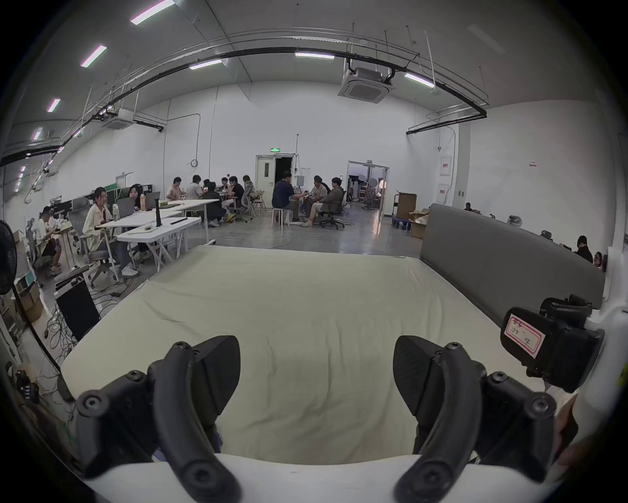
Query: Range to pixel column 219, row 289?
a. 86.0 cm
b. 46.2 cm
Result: a
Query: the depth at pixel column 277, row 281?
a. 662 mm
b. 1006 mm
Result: b
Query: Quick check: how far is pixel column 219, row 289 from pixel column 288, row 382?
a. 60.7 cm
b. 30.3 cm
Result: a
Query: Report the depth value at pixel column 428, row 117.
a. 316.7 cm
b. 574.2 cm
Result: b
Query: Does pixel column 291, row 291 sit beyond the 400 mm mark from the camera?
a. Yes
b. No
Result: a
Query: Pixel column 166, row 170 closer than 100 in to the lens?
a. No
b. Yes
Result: a
